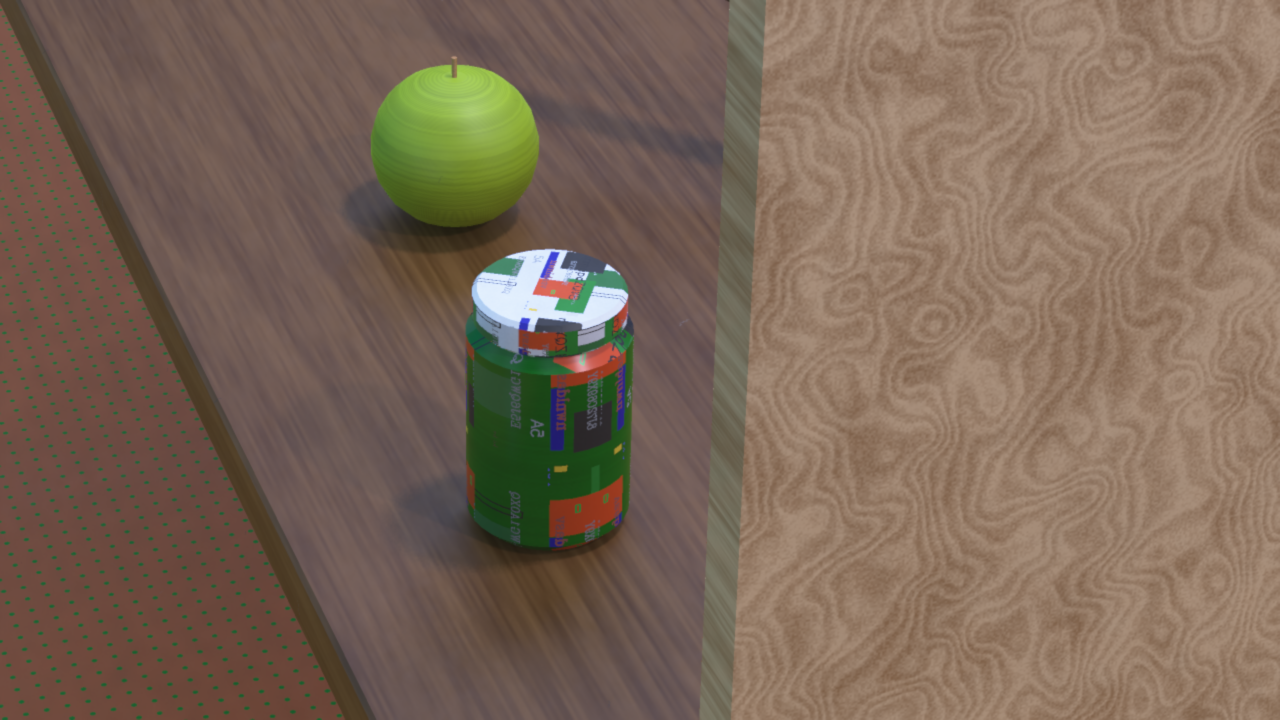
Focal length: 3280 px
* **Euclidean the jar @ column 549, row 399–the spot at pixel column 560, row 283:** 0.05 metres.
* **the jar @ column 549, row 399 distance to camera:** 1.30 metres.
* **the spot at pixel column 560, row 283 or the spot at pixel column 431, row 125 nearer camera:** The spot at pixel column 560, row 283.
* **camera-to-spot at pixel column 546, row 478 distance:** 1.32 metres.
* **distance from the spot at pixel column 618, row 293 to the spot at pixel column 546, row 478:** 0.08 metres.
